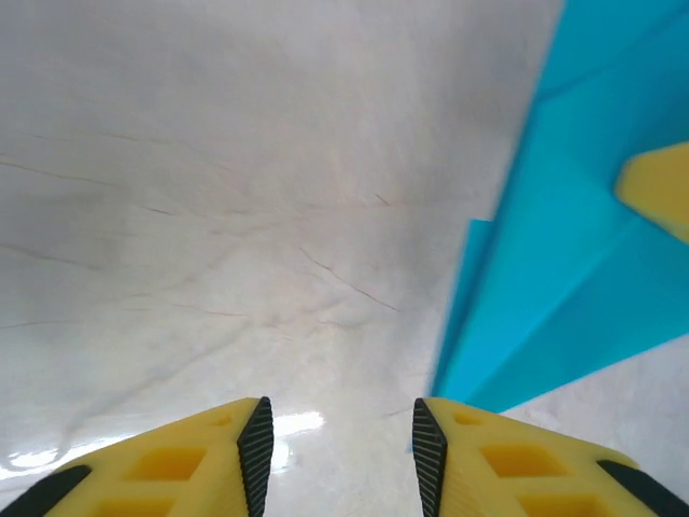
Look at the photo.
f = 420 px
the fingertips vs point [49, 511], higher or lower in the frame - Higher.
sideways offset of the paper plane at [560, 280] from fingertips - Right 8.1 cm.
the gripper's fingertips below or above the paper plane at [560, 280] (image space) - Below.
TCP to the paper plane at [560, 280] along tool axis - 6.7 cm.
